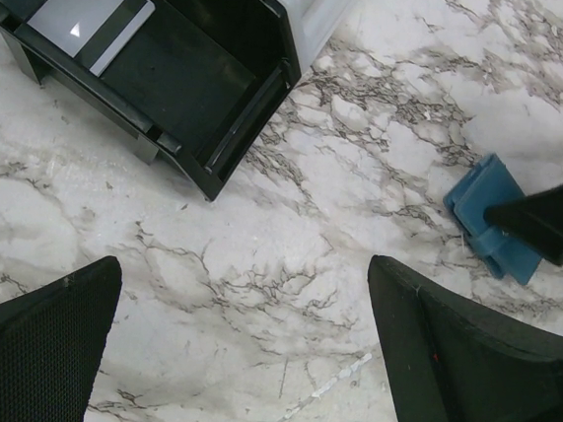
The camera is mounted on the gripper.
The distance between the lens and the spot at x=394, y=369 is 12.3 cm.
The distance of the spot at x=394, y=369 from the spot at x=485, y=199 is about 32.5 cm.
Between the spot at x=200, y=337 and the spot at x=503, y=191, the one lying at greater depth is the spot at x=503, y=191.
